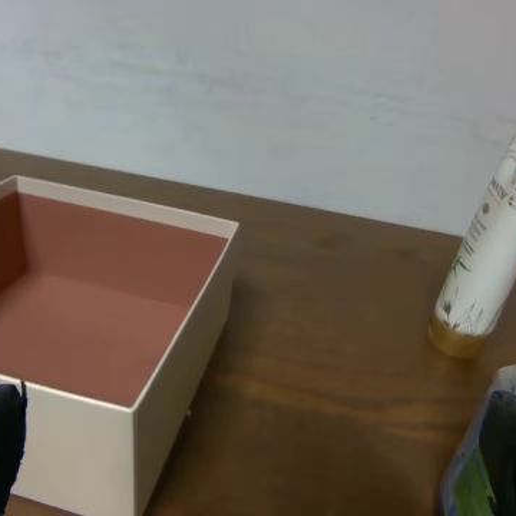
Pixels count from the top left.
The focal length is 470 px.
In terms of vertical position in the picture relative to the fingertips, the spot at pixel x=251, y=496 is further down.
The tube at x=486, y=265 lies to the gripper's right.
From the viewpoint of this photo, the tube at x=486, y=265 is 33.6 cm away.
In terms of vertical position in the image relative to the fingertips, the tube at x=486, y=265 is further up.
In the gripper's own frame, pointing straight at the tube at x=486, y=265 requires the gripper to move down.
